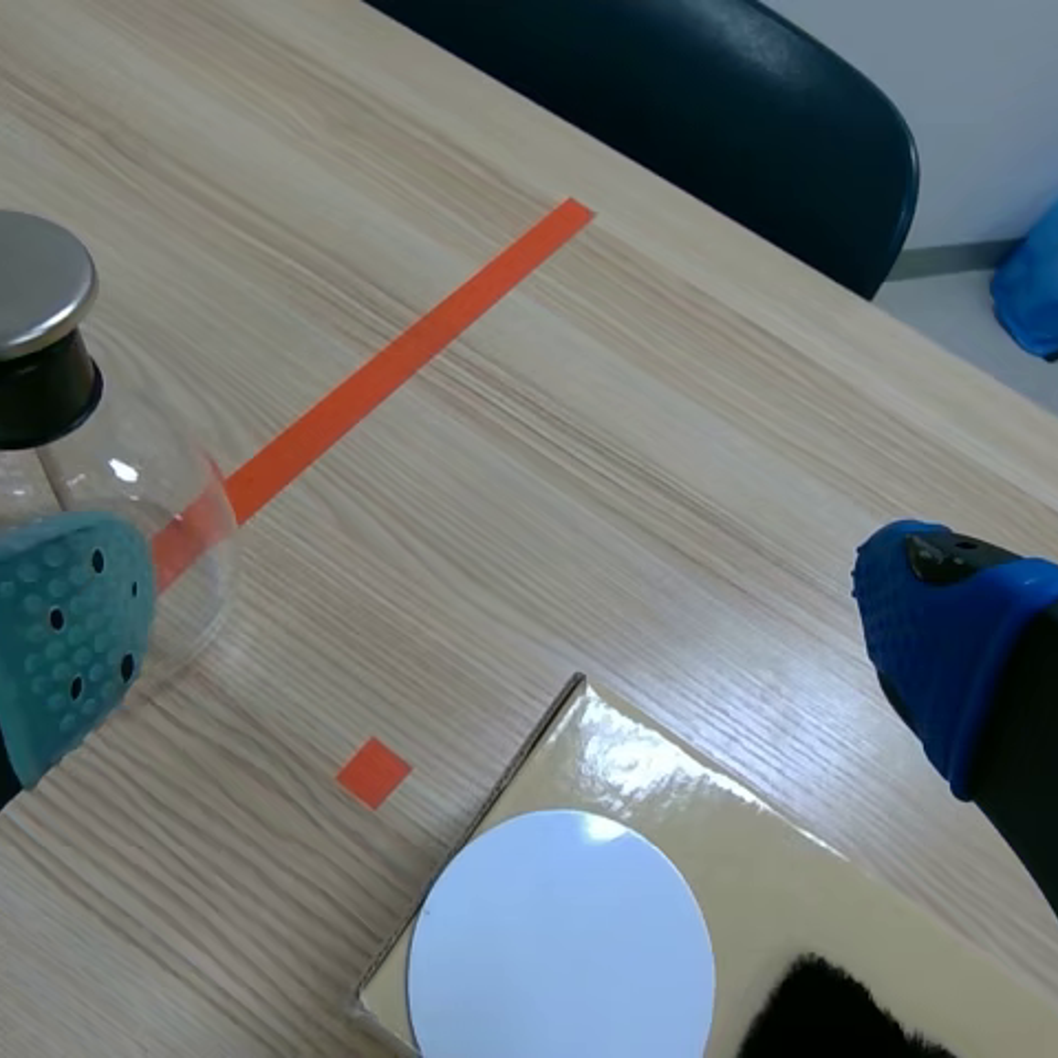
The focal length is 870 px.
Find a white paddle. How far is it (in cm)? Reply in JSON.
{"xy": [563, 946], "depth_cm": 19.5}
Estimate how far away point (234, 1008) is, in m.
0.26
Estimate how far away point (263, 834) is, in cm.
28.9
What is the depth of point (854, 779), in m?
0.35
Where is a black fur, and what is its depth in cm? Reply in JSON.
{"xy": [854, 1017], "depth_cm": 19.8}
